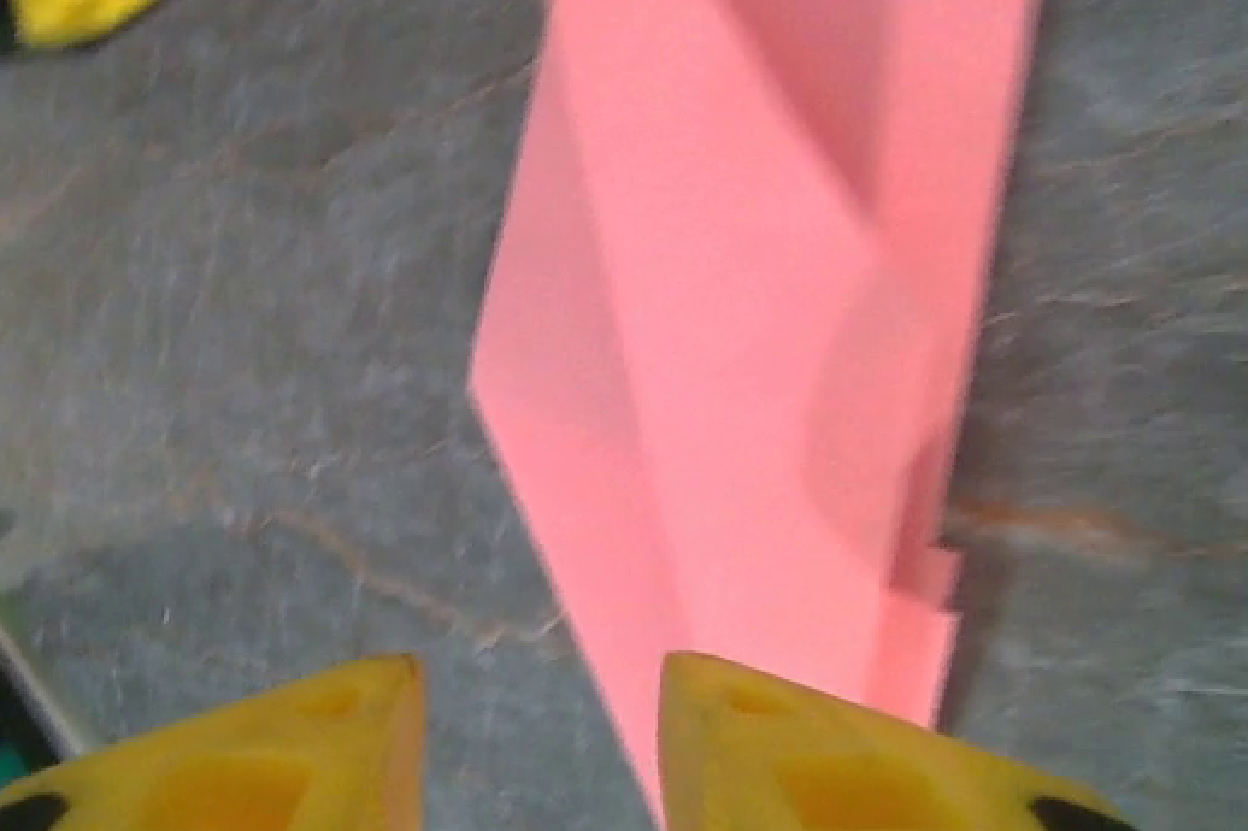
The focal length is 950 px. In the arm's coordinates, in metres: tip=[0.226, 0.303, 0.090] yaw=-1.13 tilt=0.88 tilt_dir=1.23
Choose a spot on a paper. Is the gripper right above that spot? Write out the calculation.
Paper: at (721, 352)
Spot straight below the gripper: (846, 607)
Error right in the picture ≈ -0.021 m
Error up in the picture ≈ 0.042 m
Picture right, in the arm's axes = (cos(yaw), sin(yaw)) = (cos(-1.13), sin(-1.13)) = (0.427, -0.904)
Picture up, in the arm's axes = (-sin(yaw), cos(yaw)) = (0.904, 0.427)
Move = error right * picture right + error up * picture up = -0.021 * (0.427, -0.904) + 0.042 * (0.904, 0.427) = (0.029, 0.037) m
Target = tip + move = (0.226, 0.303) + (0.029, 0.037) = (0.255, 0.340) m
Distance to move = sqrt(0.029^2 + 0.037^2) = 0.047 m
Lined up (within 0.02 m)? 0.047 >= 0.02, so no
